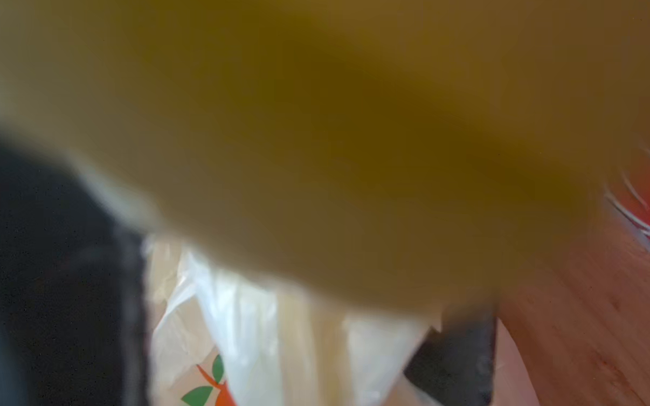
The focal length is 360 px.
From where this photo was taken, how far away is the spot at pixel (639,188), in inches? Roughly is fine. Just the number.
19

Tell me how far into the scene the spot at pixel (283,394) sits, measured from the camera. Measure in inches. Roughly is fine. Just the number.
3

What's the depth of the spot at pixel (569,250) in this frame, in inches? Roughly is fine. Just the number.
17

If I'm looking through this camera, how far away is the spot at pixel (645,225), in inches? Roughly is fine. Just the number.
19

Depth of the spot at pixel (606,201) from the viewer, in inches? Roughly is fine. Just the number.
19

